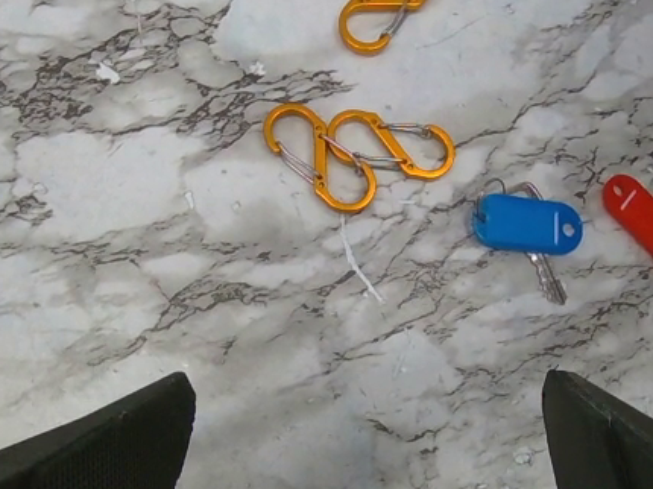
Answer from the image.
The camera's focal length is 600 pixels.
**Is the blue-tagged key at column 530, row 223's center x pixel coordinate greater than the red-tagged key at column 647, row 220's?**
no

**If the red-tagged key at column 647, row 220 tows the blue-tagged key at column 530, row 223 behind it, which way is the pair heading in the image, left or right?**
right

